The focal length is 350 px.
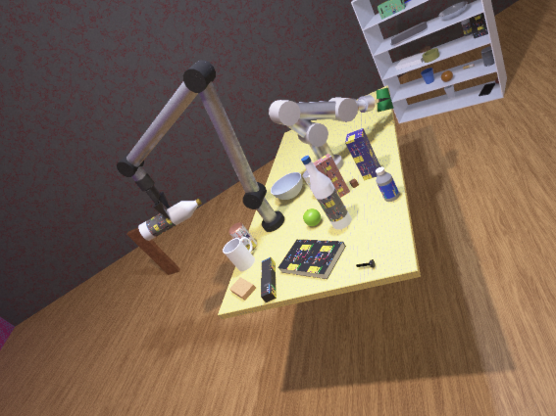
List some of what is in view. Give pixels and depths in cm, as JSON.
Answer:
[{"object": "box", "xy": [362, 154], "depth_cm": 138.7}, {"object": "bottle", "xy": [327, 196], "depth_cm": 121.8}, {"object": "can", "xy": [242, 233], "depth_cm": 145.5}]

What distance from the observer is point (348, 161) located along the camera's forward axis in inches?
65.07

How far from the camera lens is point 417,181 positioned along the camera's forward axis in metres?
2.283

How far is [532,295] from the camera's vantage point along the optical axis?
1366mm

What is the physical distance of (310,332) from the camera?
70.69 inches

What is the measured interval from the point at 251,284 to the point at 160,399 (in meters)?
1.210

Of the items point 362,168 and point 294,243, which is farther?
point 362,168

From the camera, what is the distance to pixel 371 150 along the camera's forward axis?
1405 mm

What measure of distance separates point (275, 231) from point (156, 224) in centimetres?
57.8

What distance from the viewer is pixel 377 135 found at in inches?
67.17

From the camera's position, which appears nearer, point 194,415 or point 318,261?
point 318,261

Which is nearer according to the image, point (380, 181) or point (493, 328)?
point (380, 181)

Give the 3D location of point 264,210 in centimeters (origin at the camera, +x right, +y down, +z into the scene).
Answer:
(-5.7, 1.3, 149.7)

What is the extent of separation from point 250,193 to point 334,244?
427mm

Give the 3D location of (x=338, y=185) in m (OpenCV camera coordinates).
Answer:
(0.245, -0.091, 1.429)

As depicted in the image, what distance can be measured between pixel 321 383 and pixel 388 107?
1.298 metres

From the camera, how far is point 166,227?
168.3 cm

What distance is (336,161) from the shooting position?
1.643 m
